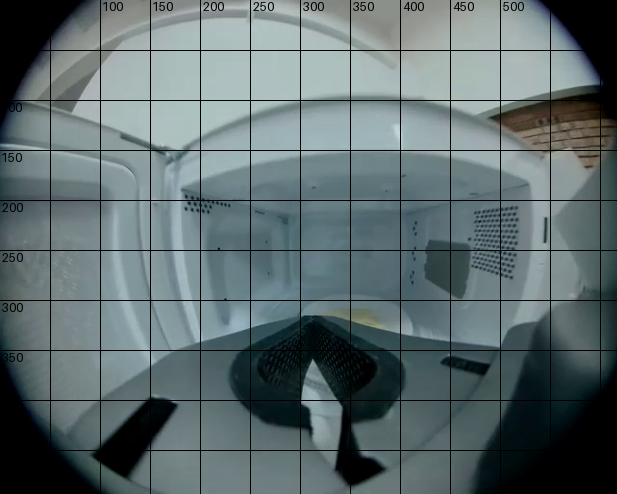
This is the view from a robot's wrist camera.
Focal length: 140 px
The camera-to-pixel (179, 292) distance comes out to 0.089 meters.
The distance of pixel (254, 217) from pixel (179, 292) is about 0.158 meters.
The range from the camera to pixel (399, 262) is 0.334 meters.
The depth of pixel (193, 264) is 0.103 meters.
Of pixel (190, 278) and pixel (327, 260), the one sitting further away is pixel (327, 260).
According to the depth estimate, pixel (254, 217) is 0.223 meters from the camera.
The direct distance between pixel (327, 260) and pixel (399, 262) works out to 0.186 meters.
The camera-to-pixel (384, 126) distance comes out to 0.062 meters.
